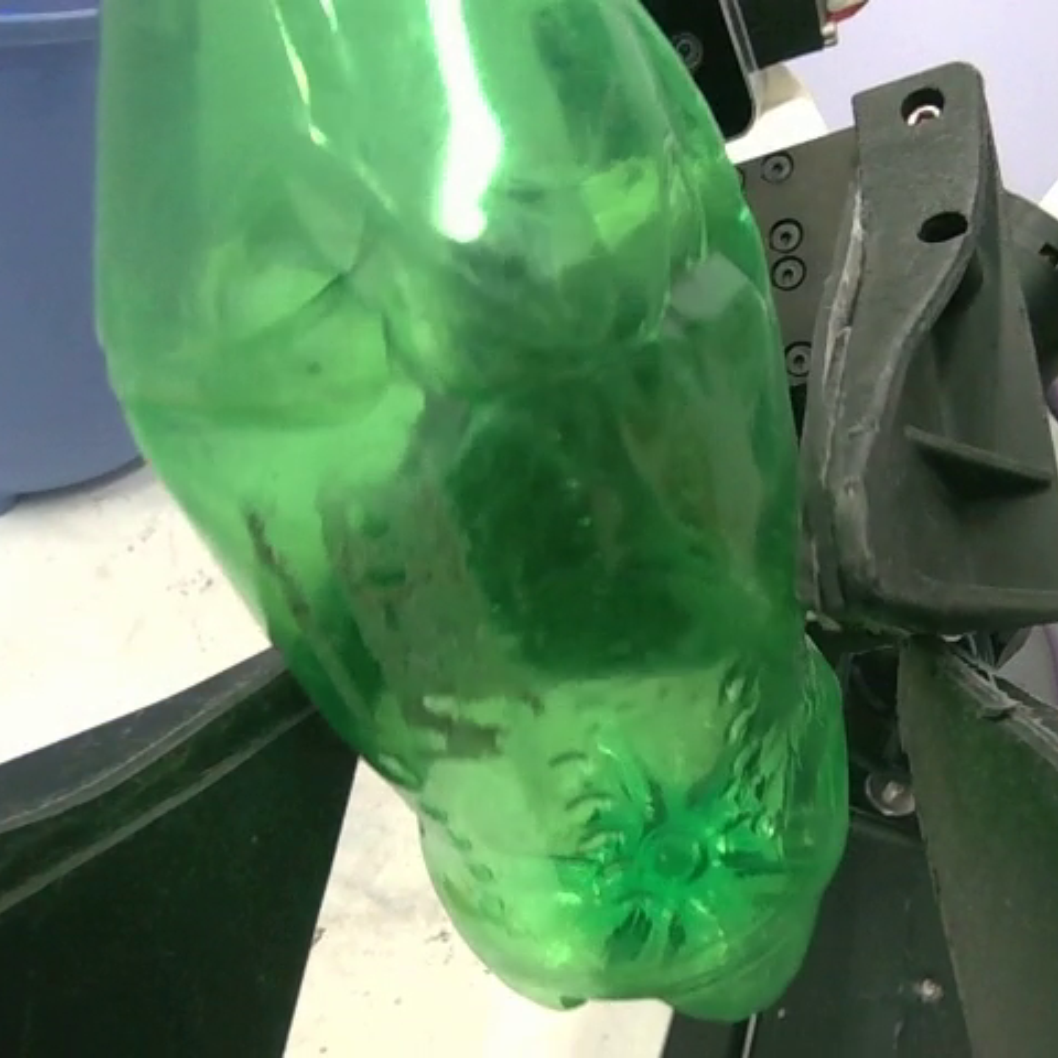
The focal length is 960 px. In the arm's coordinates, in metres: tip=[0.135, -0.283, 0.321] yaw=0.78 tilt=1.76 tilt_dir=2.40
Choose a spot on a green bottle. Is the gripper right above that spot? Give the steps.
Green bottle: at (439, 336)
Going straight down, the gripper lands: below the picture
Offset right in the picture ≈ -0.027 m
Offset up in the picture ≈ -0.045 m (measured parallel to the ground, though from here the point appears above the landing spot)
Picture right, in the arm's axes = (cos(yaw), sin(yaw)) = (cos(0.78), sin(0.78)) = (0.711, 0.703)
Picture up, in the arm's axes = (-sin(yaw), cos(yaw)) = (-0.703, 0.711)
Move = offset right * picture right + offset up * picture up = -0.027 * (0.711, 0.703) + (-0.045) * (-0.703, 0.711) = (0.012, -0.051) m
Target = tip + move = (0.135, -0.283) + (0.012, -0.051) = (0.147, -0.334) m
Distance to move = sqrt(0.012^2 + (-0.051)^2) = 0.052 m
Lined up (within 0.02 m)? 0.052 >= 0.02, so no
